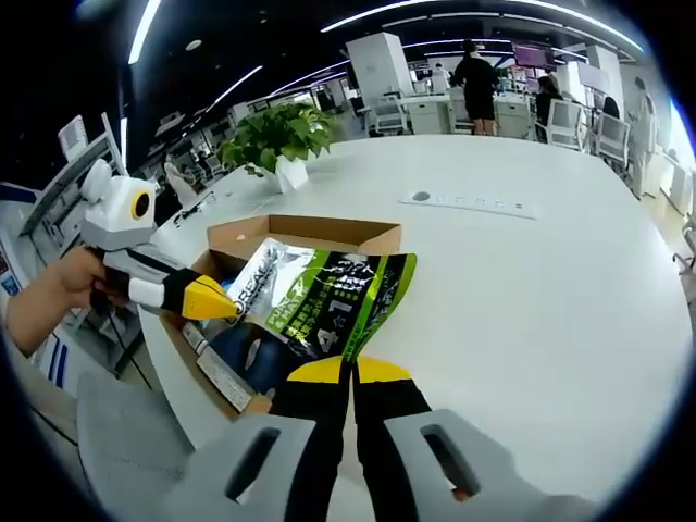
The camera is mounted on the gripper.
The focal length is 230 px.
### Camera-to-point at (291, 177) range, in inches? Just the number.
27.7

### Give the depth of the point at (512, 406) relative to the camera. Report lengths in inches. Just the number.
5.5

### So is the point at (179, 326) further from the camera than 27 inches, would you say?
No.

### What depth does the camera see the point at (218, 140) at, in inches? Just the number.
193.9

